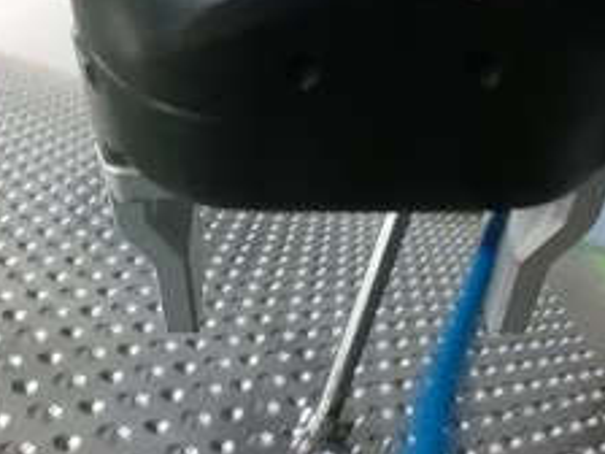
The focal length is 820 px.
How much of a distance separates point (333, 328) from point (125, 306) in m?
0.090

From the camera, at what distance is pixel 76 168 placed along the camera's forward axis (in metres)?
0.451

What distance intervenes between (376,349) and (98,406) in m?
0.138

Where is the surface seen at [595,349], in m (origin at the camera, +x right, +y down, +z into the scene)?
(0.151, 0.063, 0.424)

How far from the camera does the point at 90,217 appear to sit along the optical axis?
15.22 inches

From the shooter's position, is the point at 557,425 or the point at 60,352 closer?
the point at 60,352

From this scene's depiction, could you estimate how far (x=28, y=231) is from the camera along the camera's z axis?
1.136 ft

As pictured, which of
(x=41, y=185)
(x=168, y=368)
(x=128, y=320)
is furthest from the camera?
(x=41, y=185)

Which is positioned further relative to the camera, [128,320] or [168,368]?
[128,320]

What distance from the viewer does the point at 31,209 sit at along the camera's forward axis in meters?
0.370

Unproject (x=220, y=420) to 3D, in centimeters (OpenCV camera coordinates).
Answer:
(-2.5, 6.0, 25.0)

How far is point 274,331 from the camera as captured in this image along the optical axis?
0.325 metres

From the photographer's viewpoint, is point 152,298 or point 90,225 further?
point 90,225

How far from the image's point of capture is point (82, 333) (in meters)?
0.275

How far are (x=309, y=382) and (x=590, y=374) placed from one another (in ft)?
0.543

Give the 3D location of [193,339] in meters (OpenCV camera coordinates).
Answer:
(-0.040, 0.041, 0.296)

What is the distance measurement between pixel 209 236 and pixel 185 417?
0.567 feet

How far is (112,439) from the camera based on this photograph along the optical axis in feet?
0.735

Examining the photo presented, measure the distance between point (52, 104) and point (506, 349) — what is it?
0.363 m

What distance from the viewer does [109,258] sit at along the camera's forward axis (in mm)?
347

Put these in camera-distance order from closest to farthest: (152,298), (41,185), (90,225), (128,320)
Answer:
1. (128,320)
2. (152,298)
3. (90,225)
4. (41,185)

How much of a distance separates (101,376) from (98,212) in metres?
0.157

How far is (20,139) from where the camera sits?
18.58 inches
